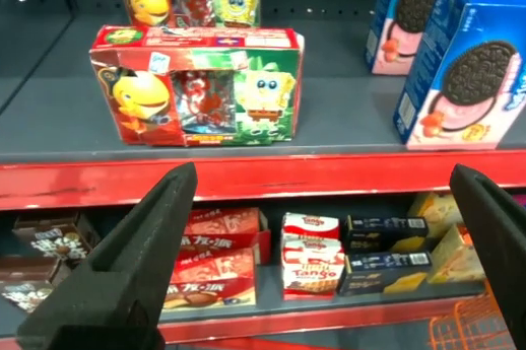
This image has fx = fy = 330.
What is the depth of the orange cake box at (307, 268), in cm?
56.1
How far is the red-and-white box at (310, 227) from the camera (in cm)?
58.3
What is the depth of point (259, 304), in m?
0.63
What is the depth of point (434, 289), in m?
0.69
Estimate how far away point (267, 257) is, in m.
0.67
